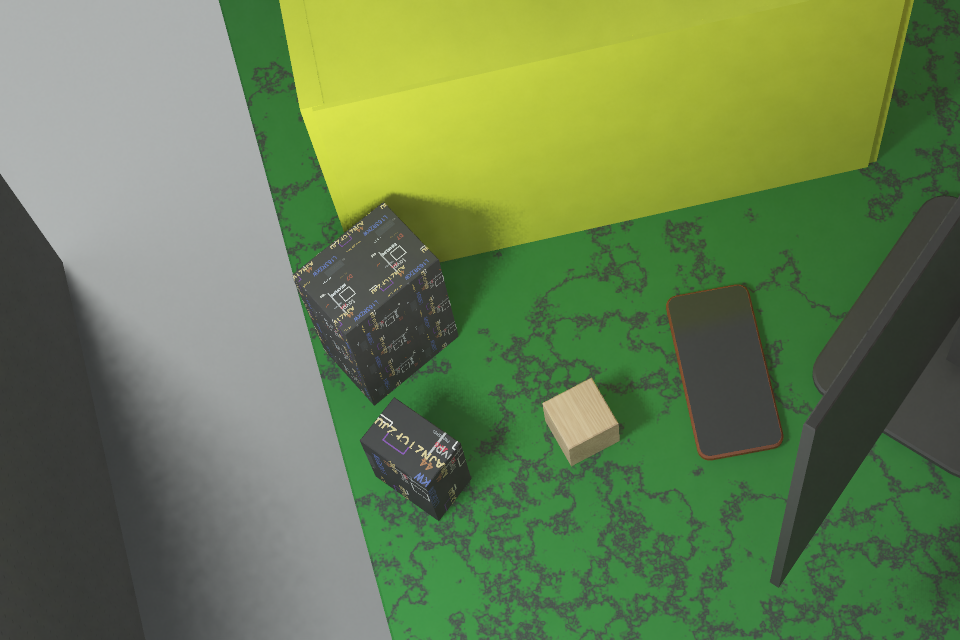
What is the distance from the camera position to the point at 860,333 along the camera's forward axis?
162.9 centimetres

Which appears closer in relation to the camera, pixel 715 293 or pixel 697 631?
pixel 697 631

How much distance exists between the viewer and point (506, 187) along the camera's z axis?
1.591m

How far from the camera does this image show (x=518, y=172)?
1.571 metres

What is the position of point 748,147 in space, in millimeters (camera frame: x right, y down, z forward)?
(227, -146, 1615)

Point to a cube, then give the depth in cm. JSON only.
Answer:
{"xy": [581, 421], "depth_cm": 158.2}

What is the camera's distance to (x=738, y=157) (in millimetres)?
1628

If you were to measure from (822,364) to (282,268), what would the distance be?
994 millimetres

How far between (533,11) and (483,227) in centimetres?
27.1

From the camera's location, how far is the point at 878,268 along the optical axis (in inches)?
65.03

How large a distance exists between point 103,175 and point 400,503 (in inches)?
41.70

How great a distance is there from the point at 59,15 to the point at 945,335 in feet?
4.996

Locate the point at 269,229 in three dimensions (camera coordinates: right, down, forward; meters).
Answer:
(-0.272, -0.117, 2.470)

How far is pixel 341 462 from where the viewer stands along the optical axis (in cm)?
234.1

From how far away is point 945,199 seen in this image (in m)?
1.669

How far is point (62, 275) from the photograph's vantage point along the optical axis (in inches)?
96.36

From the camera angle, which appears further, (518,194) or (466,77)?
(518,194)

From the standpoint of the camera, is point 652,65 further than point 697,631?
No
